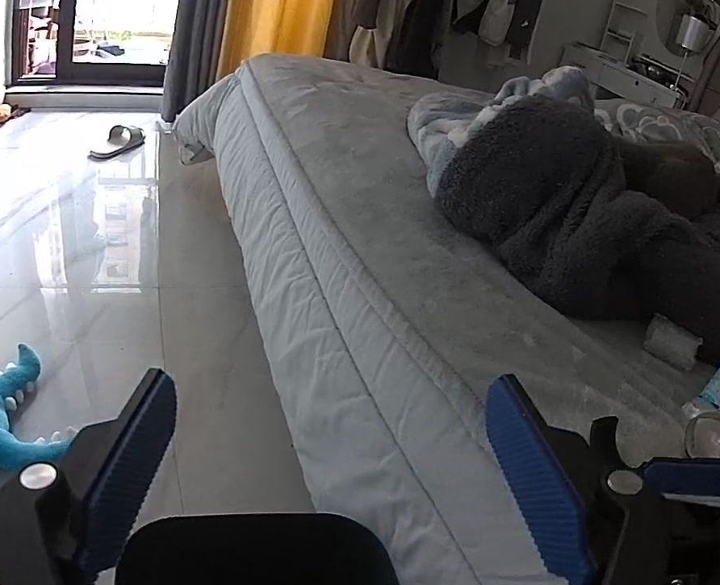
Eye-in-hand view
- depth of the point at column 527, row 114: 43.3 cm
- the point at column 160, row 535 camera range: 33.7 cm
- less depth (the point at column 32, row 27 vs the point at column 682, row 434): The point at column 682, row 434
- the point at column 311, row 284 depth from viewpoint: 52.9 cm
